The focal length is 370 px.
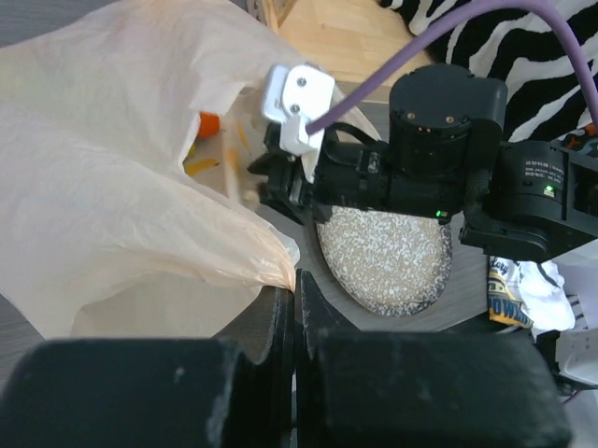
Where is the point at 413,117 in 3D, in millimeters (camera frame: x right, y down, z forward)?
(69, -66, 221)

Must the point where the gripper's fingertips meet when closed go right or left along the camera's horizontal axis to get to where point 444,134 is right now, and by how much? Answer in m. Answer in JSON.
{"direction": "right", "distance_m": 0.090}

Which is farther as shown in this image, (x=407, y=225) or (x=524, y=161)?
(x=407, y=225)

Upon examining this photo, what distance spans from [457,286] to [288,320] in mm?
629

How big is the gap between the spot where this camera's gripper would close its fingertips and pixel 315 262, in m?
0.375

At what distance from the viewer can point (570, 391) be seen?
52.9 cm

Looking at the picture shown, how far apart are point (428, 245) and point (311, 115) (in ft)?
1.467

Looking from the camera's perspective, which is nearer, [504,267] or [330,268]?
[330,268]

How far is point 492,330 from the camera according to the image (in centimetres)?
66.7

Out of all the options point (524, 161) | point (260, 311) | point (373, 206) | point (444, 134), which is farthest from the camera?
point (373, 206)

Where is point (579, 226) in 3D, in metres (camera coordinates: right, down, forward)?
(0.181, 0.000, 0.235)

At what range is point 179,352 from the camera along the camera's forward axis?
0.109ft

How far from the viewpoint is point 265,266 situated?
0.094 m

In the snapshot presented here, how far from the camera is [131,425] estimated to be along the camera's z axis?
2.9 centimetres

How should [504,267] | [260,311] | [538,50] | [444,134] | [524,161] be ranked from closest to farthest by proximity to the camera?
[260,311] → [444,134] → [524,161] → [538,50] → [504,267]

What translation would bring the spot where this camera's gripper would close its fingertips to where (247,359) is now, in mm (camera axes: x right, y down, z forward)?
(-3, -3, -108)

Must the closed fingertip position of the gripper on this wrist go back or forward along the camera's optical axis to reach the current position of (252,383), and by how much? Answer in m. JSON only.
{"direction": "back", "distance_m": 0.102}

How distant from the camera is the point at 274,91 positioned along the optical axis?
23.5cm

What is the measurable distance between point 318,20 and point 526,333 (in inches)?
27.13

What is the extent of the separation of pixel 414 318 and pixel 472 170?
387 mm

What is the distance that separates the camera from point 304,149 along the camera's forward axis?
0.247 m

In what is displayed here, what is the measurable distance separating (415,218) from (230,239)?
56.6 centimetres

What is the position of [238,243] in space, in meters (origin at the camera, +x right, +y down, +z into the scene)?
(-0.016, 0.005, 0.098)

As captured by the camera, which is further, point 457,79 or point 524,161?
point 524,161

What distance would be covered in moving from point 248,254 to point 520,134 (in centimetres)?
75.7

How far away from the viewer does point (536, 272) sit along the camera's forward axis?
0.729 metres

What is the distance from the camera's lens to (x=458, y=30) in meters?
0.678
